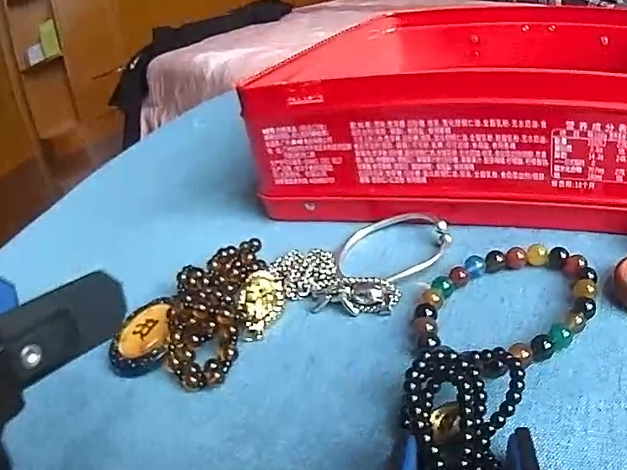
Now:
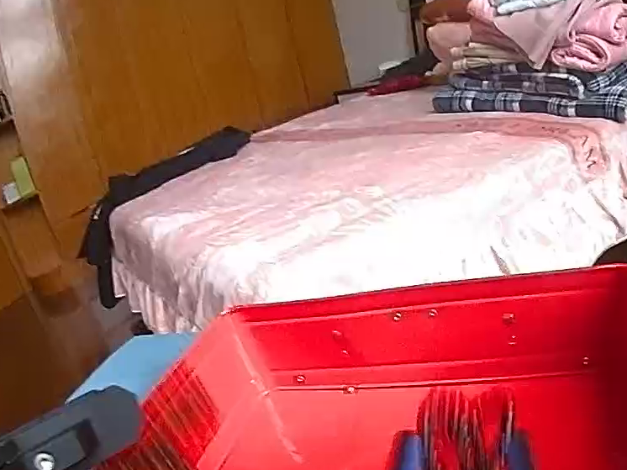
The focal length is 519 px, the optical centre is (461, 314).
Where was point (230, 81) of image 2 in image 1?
out of view
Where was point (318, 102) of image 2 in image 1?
out of view
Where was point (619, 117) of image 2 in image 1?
out of view
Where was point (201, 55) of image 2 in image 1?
out of view
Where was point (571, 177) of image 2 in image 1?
hidden
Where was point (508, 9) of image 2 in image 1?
out of view
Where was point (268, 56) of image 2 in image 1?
out of view
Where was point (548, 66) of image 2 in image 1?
out of view
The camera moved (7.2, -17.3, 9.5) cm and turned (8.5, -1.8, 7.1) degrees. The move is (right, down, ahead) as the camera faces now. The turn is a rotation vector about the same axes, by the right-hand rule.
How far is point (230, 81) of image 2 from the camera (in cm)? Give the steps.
Same point in image 1: out of view, so can't triangulate
Depth: about 285.1 cm
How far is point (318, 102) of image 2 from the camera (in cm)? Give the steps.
Same point in image 1: out of view, so can't triangulate
Depth: about 336.9 cm
